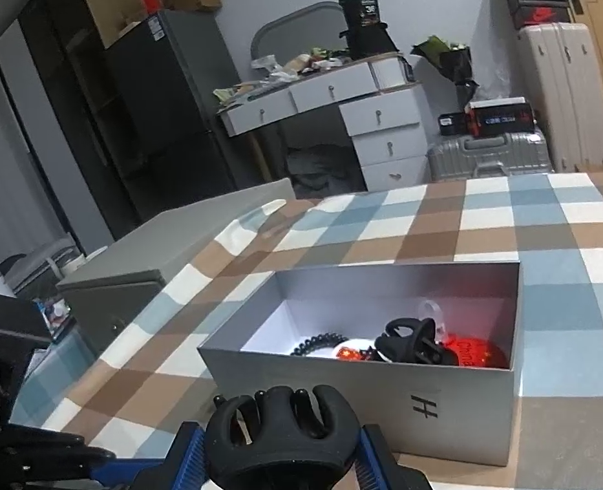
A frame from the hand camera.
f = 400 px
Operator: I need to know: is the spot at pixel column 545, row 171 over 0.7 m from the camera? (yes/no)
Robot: Yes
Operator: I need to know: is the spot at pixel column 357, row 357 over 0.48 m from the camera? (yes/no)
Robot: No
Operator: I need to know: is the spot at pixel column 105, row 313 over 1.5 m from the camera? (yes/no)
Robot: No
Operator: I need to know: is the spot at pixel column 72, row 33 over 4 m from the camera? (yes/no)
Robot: No
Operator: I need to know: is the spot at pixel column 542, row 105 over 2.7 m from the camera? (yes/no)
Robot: No
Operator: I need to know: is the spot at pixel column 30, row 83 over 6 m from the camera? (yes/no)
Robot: No
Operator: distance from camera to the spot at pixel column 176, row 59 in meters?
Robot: ~1.86 m
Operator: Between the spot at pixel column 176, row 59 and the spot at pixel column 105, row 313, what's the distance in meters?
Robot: ~1.66 m
